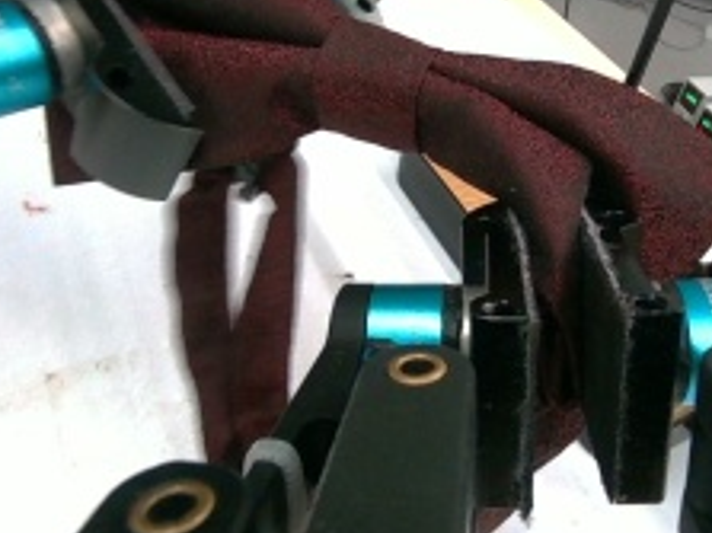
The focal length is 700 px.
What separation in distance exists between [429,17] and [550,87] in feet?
1.495

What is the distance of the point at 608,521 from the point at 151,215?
23.1 cm

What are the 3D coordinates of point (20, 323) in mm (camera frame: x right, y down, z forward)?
(-122, 21, 281)

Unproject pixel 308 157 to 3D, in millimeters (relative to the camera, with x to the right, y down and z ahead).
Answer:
(-24, -58, 373)

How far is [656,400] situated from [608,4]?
248.0cm

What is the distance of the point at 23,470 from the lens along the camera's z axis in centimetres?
24.3

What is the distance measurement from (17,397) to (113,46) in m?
0.205

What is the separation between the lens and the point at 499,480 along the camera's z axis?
0.266 feet

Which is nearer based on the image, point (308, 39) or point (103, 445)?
point (308, 39)

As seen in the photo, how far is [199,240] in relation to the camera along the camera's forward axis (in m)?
0.131

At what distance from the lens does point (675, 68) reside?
6.482 ft

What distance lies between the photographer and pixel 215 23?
98mm

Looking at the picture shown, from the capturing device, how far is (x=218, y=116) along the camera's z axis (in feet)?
0.327

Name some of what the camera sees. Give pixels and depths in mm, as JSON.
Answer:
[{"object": "thin strap", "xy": [218, 330], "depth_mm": 138}]

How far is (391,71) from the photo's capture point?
92 mm

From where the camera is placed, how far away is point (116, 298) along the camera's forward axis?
0.967 feet

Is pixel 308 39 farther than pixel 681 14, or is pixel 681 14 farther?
pixel 681 14

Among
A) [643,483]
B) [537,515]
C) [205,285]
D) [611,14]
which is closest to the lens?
[643,483]
